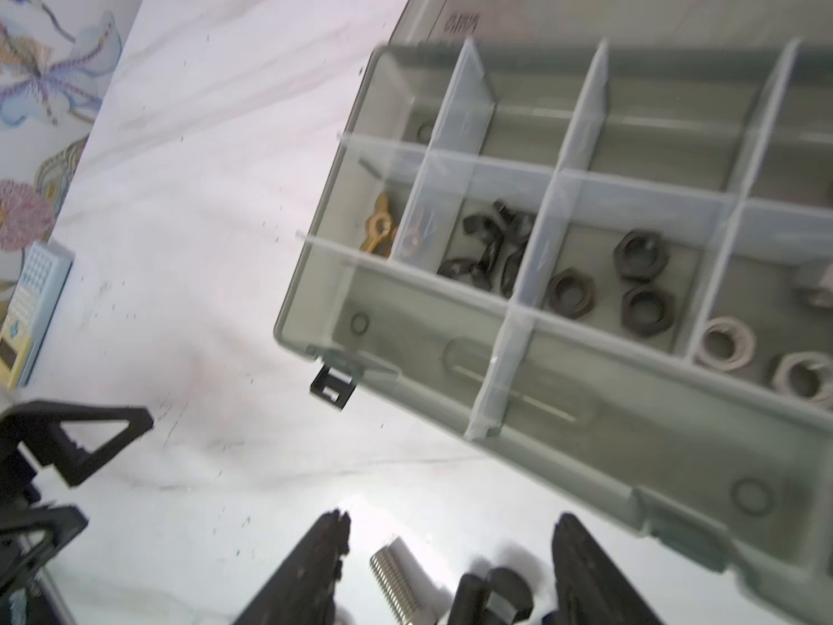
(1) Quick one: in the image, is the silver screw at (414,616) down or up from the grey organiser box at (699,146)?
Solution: down
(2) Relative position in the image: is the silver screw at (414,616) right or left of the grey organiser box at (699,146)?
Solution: left
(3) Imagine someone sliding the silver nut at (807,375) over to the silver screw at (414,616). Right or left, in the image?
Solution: left
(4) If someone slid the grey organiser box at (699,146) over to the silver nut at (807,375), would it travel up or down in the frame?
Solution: down
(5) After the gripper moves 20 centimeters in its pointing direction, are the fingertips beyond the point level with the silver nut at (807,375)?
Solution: yep
